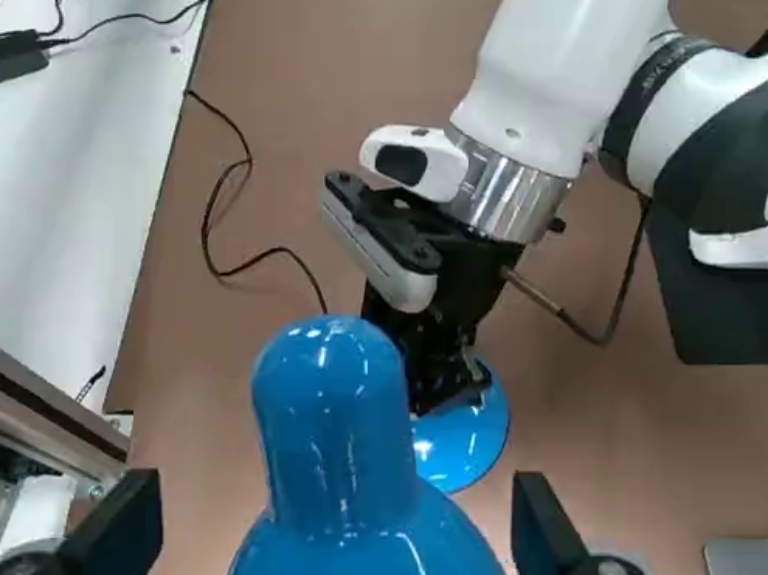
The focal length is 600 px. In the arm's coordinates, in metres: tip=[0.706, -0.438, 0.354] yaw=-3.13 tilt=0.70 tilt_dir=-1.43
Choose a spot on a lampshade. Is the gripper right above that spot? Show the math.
Lampshade: pixel (360, 557)
Going straight down, the gripper lands at: (349, 494)
Error right in the image ~ 0.002 m
Error up in the image ~ -0.015 m
Image right, in the arm's axes = (cos(yaw), sin(yaw)) = (cos(-3.13), sin(-3.13)) = (-1.000, -0.012)
Image up, in the arm's axes = (-sin(yaw), cos(yaw)) = (0.012, -1.000)
Move = error right * image right + error up * image up = 0.002 * (-1.000, -0.012) + (-0.015) * (0.012, -1.000) = (-0.002, 0.015) m
Target = tip + move = (0.706, -0.438) + (-0.002, 0.015) = (0.704, -0.423) m
Distance to move = sqrt((-0.002)**2 + 0.015**2) = 0.015 m
Lined up (within 0.02 m)? 0.015 < 0.02, so yes
